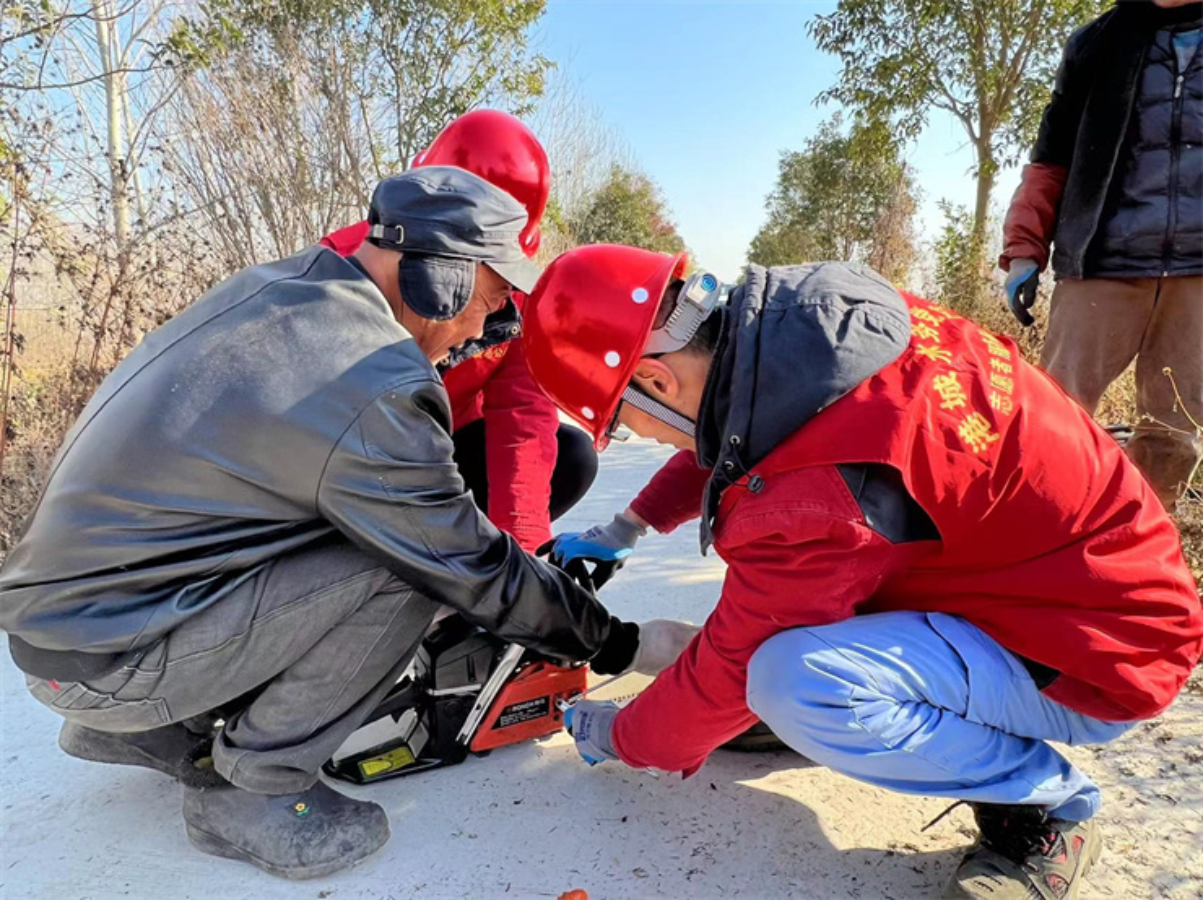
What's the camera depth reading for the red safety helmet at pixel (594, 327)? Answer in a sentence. Looking through the camera, the red safety helmet at pixel (594, 327) is about 1.28 m away.
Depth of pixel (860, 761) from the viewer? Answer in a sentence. Pixel (860, 761) sits 1.21 m from the camera.
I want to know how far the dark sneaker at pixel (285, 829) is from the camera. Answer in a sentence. Measured from the camera, the dark sneaker at pixel (285, 829) is 1.36 m away.
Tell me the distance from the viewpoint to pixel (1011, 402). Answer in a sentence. Pixel (1011, 402) appears at a camera distance of 1.19 m.
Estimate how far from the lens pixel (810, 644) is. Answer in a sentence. The distance between the camera and pixel (810, 644) comes out to 1.21 m.
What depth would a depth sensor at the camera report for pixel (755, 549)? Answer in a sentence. Pixel (755, 549) sits 1.19 m from the camera.
